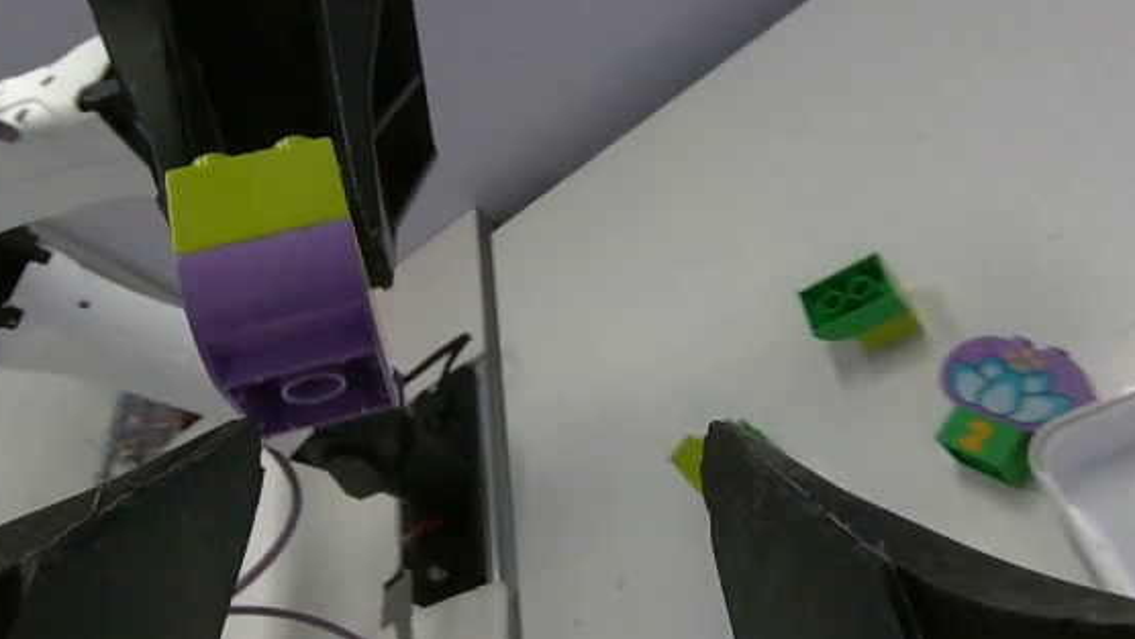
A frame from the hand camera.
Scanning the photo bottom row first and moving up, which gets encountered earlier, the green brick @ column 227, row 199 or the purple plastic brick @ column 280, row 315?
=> the purple plastic brick
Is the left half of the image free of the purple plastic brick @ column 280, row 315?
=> no
